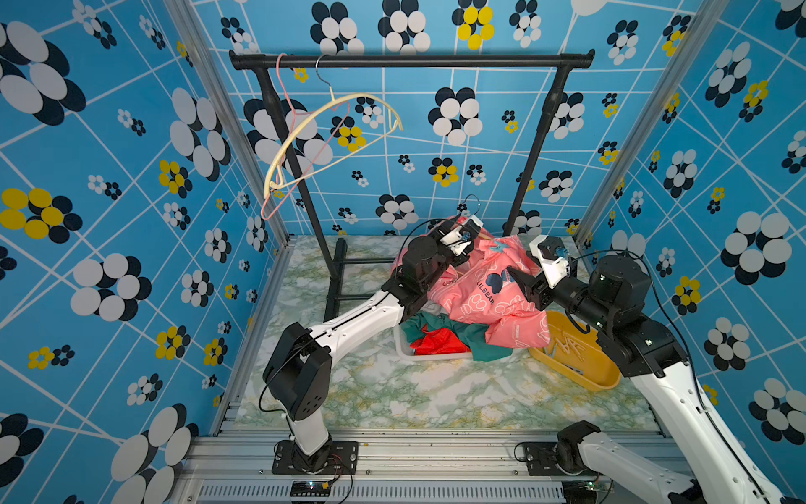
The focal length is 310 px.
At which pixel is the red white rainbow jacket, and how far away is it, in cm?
(440, 341), 84.3 cm
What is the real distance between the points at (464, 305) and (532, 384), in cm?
35.8
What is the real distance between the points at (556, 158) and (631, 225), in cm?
32.1
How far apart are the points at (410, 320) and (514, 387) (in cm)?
34.7
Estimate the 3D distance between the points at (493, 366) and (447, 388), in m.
0.151
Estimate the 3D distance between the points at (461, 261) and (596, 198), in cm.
72.5
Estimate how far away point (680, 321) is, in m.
0.800
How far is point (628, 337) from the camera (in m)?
0.444
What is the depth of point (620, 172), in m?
0.998
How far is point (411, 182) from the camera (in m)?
1.080
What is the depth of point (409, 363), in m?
0.905
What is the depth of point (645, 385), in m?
0.435
